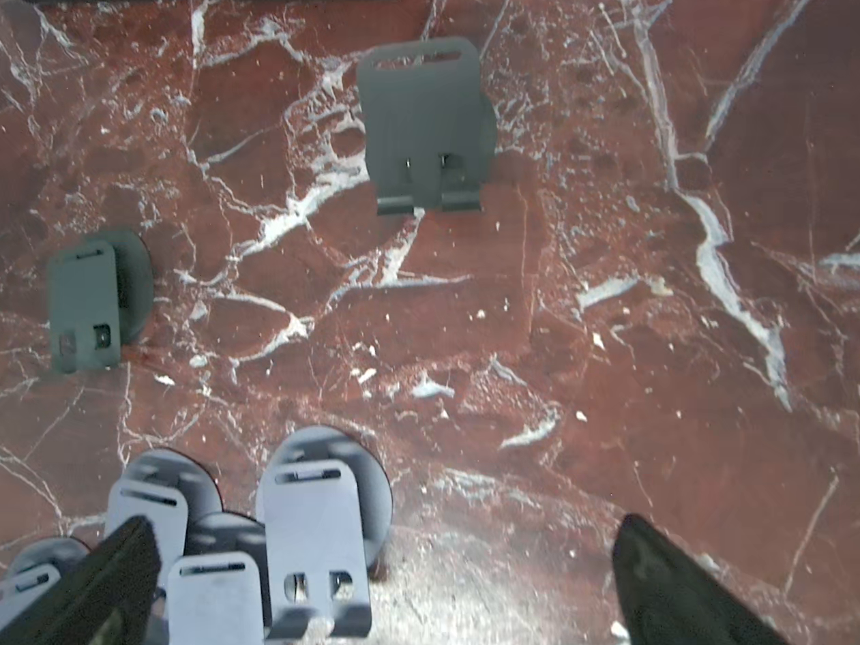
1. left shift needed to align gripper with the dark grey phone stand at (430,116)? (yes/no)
no
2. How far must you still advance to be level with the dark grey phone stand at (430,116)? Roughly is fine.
0.18 m
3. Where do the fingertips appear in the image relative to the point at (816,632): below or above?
above
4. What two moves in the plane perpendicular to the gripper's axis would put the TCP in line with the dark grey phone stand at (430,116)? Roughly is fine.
right: 0.02 m and up: 0.05 m
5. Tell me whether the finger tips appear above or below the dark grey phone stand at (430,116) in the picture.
below
